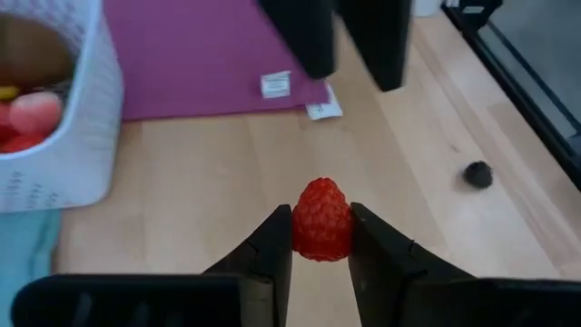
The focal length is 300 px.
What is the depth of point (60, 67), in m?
0.21
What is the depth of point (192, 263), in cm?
20.4
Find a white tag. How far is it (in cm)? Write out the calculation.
Location: (275, 82)
Opposite edges: (262, 86), (289, 83)
Span in the image = √((289 − 262)² + (86 − 83)²) = 27 px
Real span ≈ 2.7 cm
Depth = focal length × real span / span in the image = 300 × 2.7 / 27 = 30.0 cm
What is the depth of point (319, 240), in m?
0.09
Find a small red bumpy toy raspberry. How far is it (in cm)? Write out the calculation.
Location: (321, 213)
Opposite edges: (322, 178), (322, 260)
Span in the image = 260 − 178 = 82 px
Real span ≈ 2.7 cm
Depth = focal length × real span / span in the image = 300 × 2.7 / 82 = 9.9 cm
